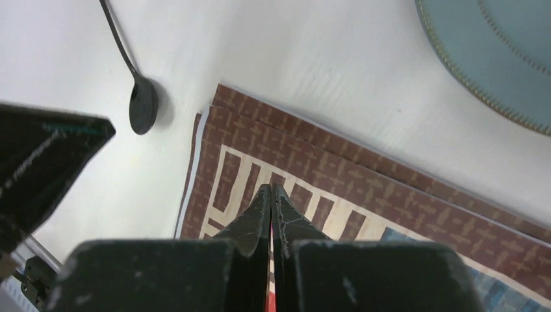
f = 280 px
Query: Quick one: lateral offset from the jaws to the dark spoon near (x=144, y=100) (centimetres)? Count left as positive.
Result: +11.5
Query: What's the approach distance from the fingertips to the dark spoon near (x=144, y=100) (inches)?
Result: 4.6
